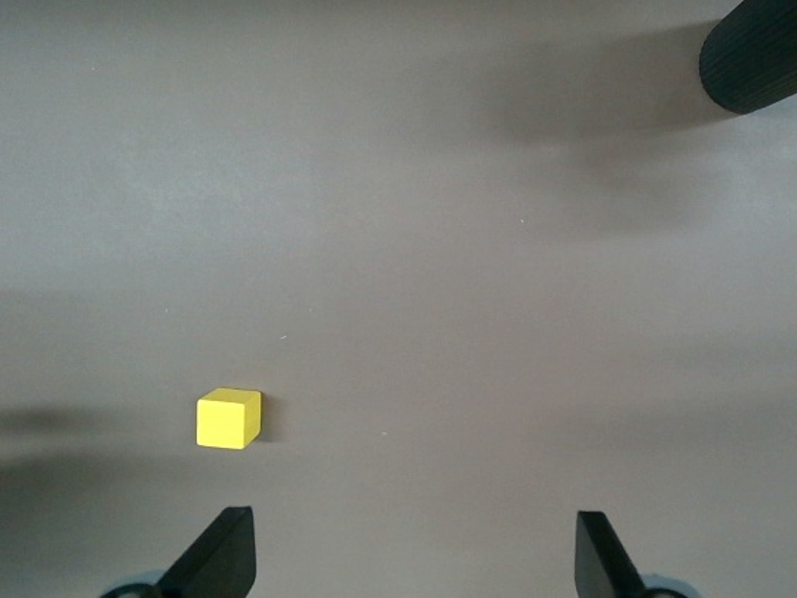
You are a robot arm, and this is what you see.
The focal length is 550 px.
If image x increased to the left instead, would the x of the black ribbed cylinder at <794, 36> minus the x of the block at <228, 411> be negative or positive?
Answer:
negative
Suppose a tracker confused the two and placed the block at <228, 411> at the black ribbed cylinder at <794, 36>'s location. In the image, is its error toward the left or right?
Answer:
right
